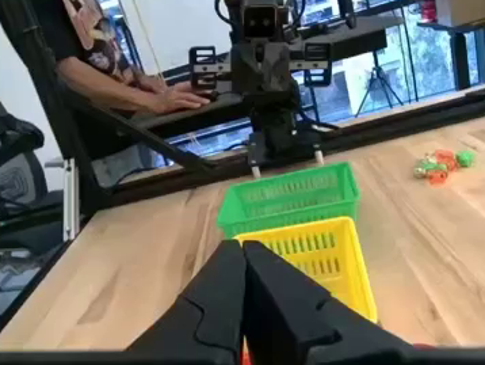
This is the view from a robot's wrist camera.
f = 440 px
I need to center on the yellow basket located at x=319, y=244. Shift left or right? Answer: Right!
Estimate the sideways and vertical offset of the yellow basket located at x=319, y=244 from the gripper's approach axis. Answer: The gripper should go 10 cm to the right and 14 cm down.
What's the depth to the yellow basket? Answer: Maybe 41 cm.
